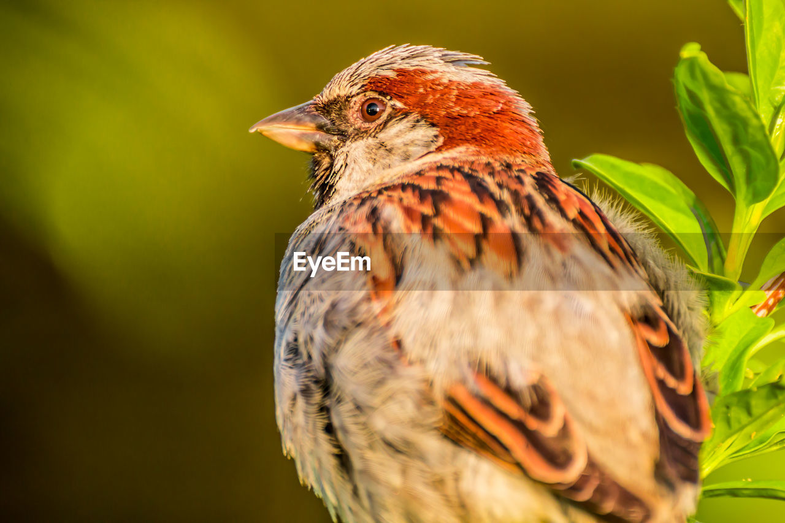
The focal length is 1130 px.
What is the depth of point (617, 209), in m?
0.185
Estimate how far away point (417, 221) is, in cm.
16.9
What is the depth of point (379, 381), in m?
0.153
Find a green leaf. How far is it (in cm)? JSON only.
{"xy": [723, 129], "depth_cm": 14.7}
